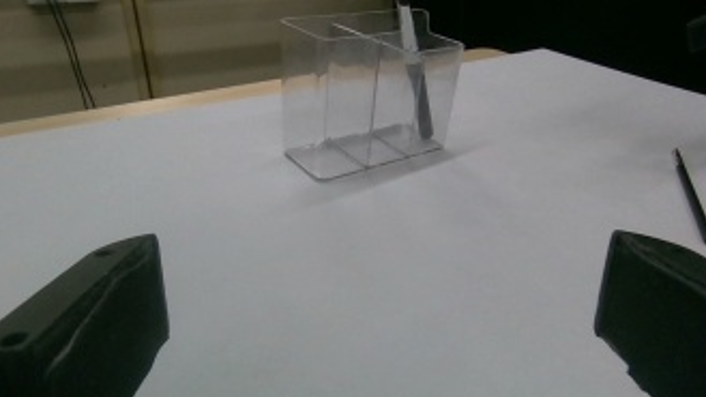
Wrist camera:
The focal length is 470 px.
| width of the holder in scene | 13.1 cm. |
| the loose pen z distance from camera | 33.7 cm. |
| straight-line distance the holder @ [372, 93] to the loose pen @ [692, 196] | 24.6 cm. |
